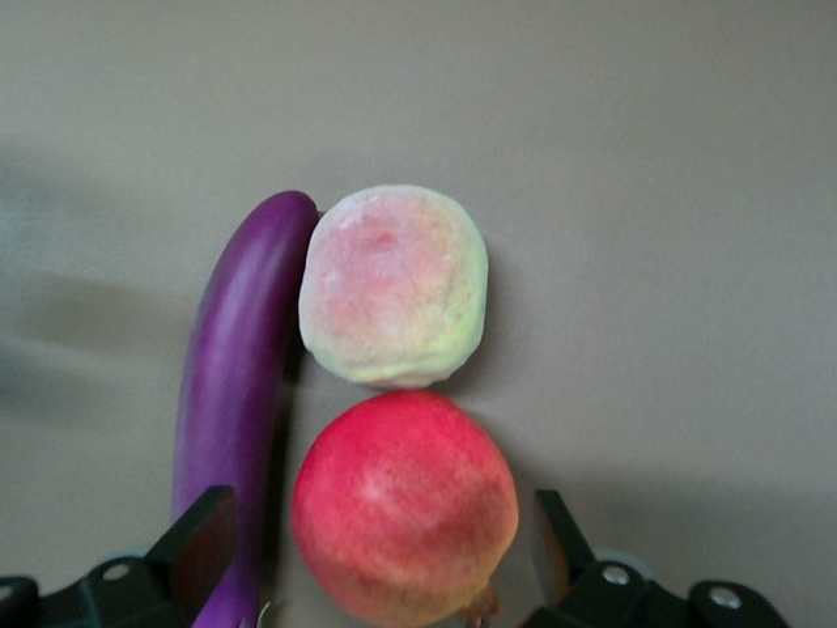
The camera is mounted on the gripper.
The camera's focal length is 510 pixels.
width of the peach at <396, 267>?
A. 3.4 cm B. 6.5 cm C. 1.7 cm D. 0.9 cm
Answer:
B.
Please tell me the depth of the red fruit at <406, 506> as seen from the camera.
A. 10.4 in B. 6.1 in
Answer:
B.
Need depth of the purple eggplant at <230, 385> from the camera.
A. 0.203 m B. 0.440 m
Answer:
A.
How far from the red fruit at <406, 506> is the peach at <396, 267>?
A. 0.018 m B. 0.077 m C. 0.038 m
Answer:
B.
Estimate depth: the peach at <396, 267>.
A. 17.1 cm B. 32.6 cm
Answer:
A.
